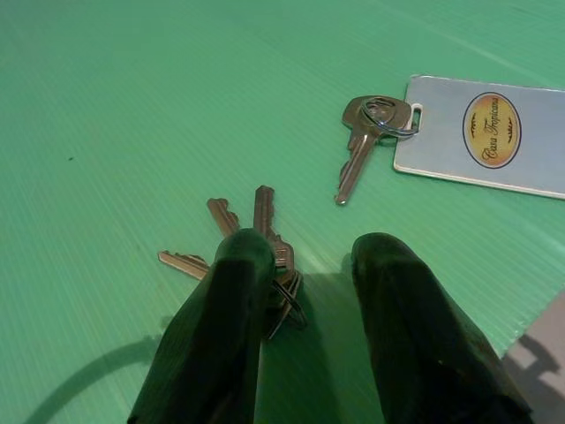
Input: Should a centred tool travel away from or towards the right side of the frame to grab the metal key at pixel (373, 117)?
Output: towards
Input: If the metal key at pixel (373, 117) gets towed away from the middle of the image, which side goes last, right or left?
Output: left
